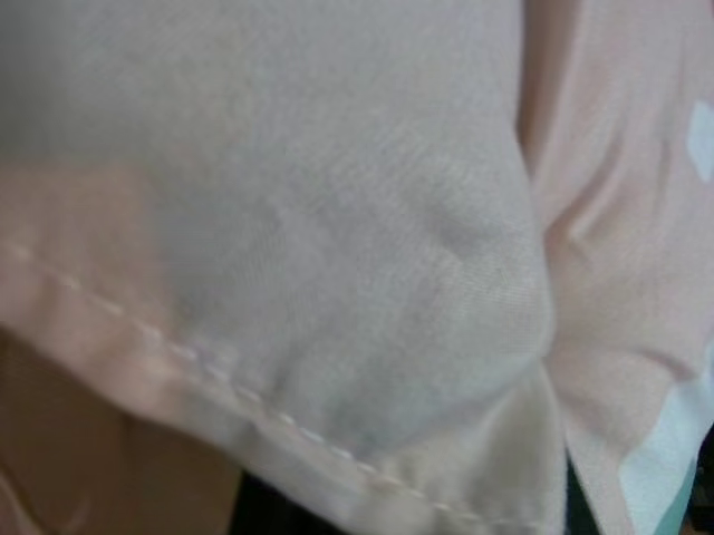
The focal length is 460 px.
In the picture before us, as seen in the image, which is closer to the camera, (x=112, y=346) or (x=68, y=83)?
(x=112, y=346)

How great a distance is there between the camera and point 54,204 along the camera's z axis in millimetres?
69

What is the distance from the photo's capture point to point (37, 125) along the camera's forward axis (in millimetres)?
103

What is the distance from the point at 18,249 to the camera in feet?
0.187

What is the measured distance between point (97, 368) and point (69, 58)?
0.084 m

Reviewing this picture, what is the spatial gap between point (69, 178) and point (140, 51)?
35 millimetres

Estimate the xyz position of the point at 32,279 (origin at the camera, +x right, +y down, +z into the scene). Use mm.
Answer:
(-41, 1, 57)

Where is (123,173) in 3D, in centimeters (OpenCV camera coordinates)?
(-5.7, -2.3, 10.9)

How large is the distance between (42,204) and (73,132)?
0.161 ft

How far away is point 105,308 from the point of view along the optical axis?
62mm

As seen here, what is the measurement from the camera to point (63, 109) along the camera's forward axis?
105 millimetres

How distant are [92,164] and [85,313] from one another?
65 mm

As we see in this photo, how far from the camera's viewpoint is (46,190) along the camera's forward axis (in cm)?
7.4

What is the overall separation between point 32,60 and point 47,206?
59 millimetres

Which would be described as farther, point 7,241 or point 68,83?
point 68,83

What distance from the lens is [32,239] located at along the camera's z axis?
0.059m

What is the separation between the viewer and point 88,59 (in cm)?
10.5

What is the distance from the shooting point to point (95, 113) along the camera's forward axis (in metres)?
0.106

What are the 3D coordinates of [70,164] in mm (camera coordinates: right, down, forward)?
(-70, -25, 108)

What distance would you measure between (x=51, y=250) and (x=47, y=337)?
0.011 meters
